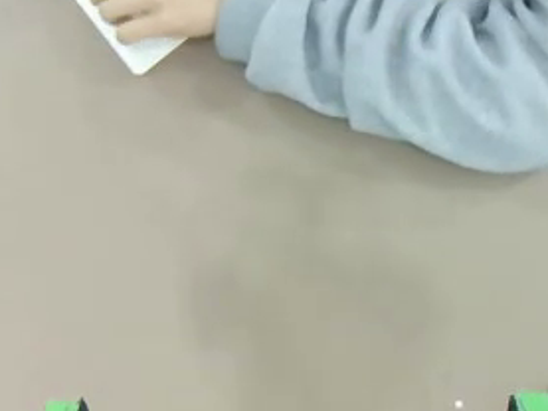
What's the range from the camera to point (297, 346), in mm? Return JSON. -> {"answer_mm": 537}
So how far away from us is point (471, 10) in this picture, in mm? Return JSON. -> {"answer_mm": 488}
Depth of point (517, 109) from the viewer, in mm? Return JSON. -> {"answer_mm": 471}
